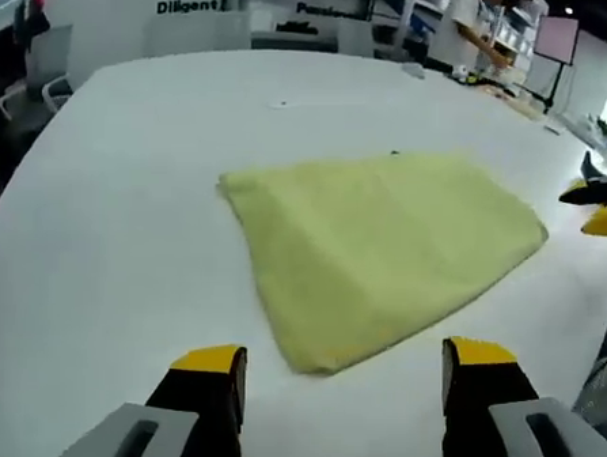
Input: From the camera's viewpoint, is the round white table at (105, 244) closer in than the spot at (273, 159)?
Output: Yes.
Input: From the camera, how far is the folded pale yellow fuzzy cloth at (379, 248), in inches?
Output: 10.0 in.
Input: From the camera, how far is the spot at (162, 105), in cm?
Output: 44.4 cm.
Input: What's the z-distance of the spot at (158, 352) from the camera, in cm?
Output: 16.2 cm.
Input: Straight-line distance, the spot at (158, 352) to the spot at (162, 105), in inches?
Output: 17.5 in.
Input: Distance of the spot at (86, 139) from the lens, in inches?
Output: 13.5 in.
